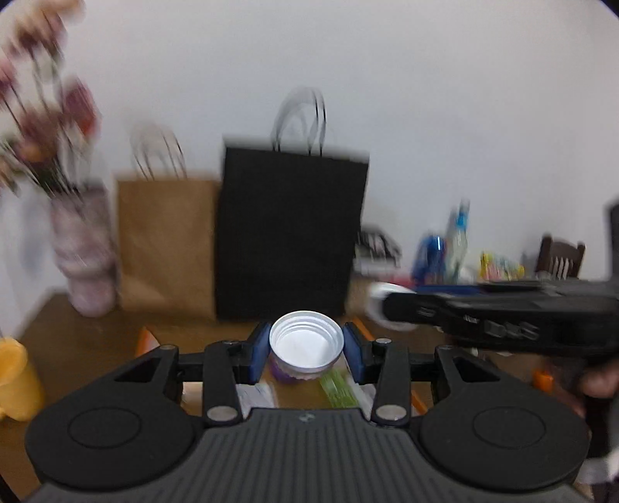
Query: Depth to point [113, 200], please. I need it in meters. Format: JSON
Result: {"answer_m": 0.481}
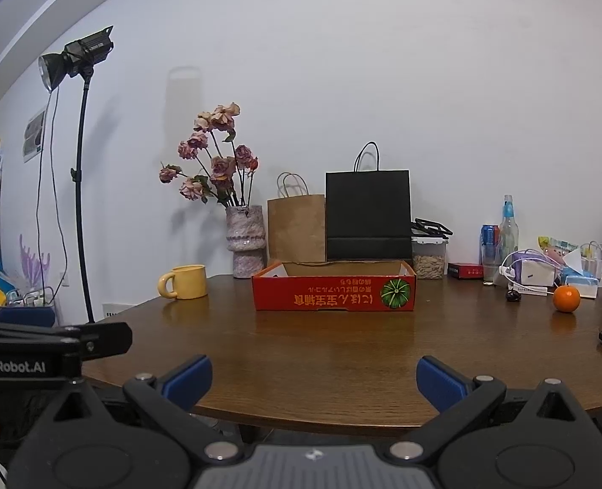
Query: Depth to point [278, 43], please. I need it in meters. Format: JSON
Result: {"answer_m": 1.053}
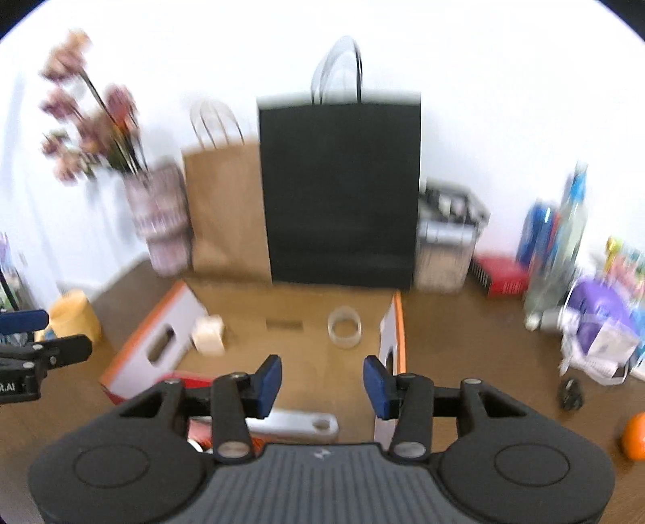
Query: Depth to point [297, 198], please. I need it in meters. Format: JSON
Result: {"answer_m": 0.470}
